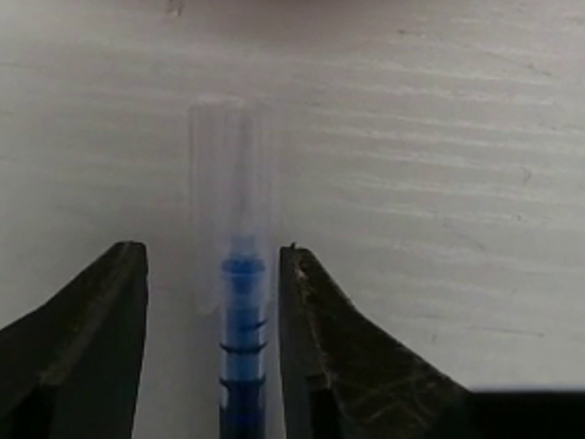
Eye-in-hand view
Work out whether point (15, 335) or point (153, 42) is the more distant one.
point (153, 42)

Check whether the distance from the camera to point (320, 195) is below 20 cm. Answer yes or no.
yes

Estimate the camera's range to point (239, 433).
around 17.5 cm

Tell me how far it is between point (408, 132) and point (320, 195).
around 2.1 cm

